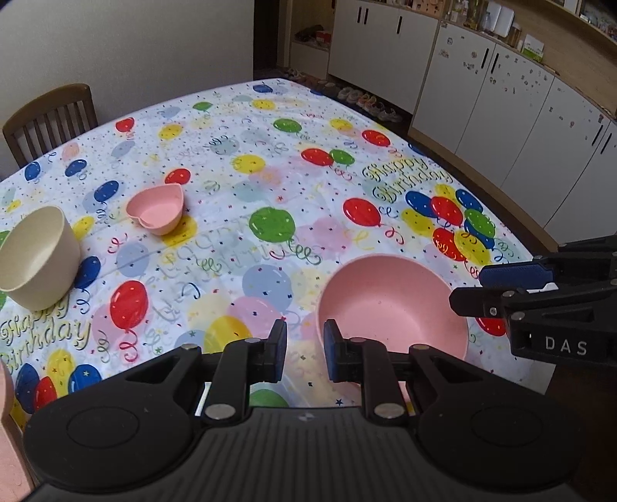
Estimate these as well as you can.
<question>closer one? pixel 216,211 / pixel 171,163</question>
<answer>Pixel 216,211.</answer>
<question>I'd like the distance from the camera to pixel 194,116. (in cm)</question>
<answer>44.7cm.</answer>
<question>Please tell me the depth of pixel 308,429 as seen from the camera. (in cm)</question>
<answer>5.4cm.</answer>
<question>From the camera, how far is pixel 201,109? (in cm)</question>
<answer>46.4cm.</answer>
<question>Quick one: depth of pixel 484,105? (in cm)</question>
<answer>136.9cm.</answer>
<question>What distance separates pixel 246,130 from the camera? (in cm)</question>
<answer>42.2cm.</answer>
